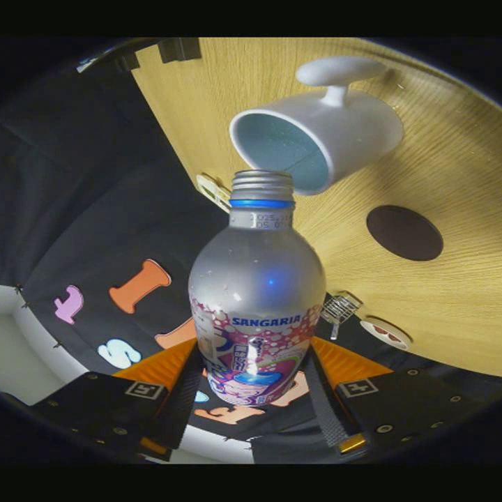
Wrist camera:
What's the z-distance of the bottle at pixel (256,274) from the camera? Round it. 0.08 m
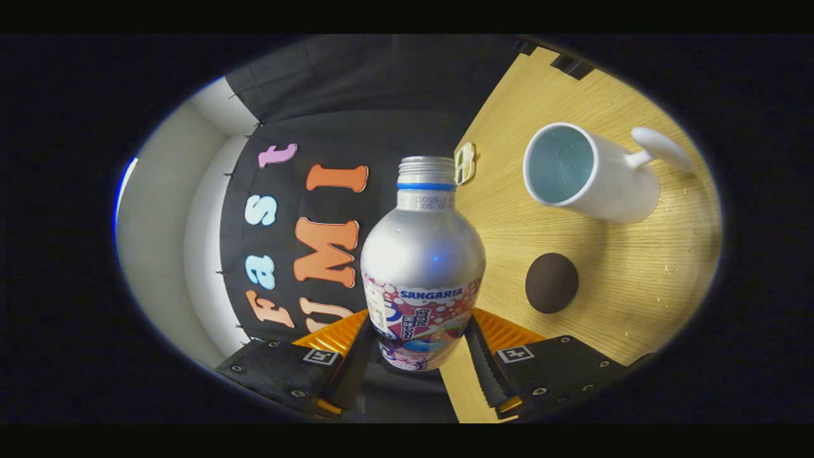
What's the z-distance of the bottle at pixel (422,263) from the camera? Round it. 0.08 m
